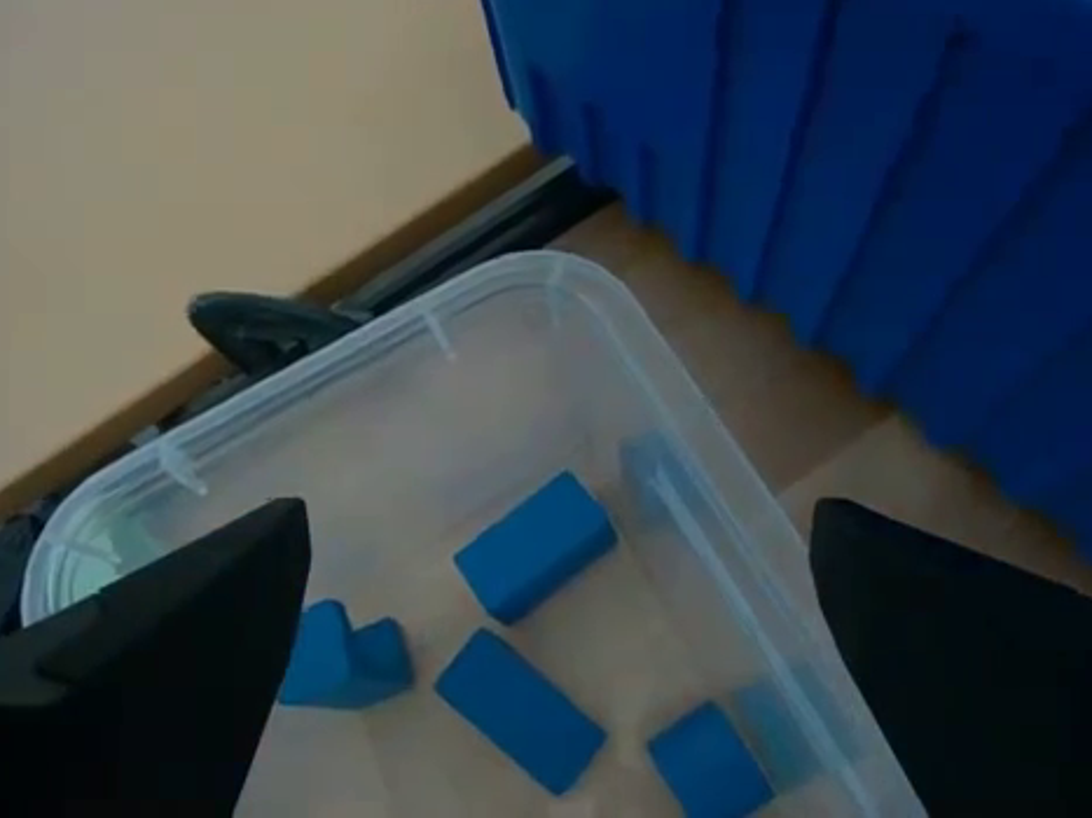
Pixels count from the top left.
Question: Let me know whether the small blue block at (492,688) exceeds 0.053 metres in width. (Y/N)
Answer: N

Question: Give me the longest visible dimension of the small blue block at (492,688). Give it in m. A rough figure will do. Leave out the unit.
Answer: 0.07

